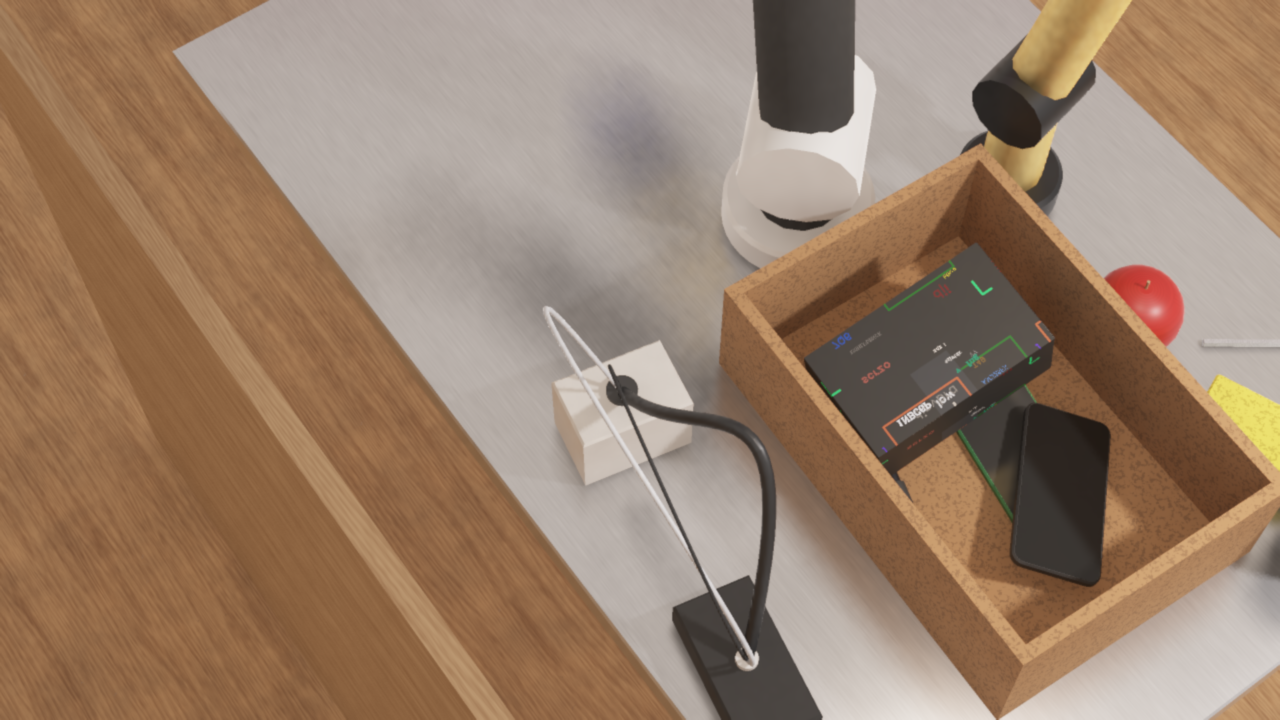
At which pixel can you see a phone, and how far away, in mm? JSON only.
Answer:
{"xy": [1061, 495], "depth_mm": 1586}

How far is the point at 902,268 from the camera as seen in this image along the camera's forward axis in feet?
5.64

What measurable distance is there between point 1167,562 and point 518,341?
22.46 inches

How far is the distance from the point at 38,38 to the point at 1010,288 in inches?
62.32

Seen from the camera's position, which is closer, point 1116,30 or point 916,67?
point 916,67

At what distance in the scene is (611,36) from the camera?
1.85 meters

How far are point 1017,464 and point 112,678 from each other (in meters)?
1.10

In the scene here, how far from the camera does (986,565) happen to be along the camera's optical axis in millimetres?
1582

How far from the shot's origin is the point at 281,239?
97.74 inches

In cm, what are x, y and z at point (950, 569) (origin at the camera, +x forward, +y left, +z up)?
(145.3, -22.9, -15.5)

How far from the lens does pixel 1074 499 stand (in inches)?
62.46

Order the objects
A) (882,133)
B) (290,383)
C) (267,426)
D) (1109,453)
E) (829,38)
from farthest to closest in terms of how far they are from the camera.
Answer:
(290,383) → (882,133) → (1109,453) → (829,38) → (267,426)

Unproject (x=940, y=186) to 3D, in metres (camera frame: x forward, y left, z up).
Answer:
(1.634, -0.249, 0.144)

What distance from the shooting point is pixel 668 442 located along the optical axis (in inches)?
63.71

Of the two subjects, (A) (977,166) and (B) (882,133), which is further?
(B) (882,133)

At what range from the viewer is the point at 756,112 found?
1.62m

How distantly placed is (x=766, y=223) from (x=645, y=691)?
2.270 feet

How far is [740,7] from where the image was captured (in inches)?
73.59
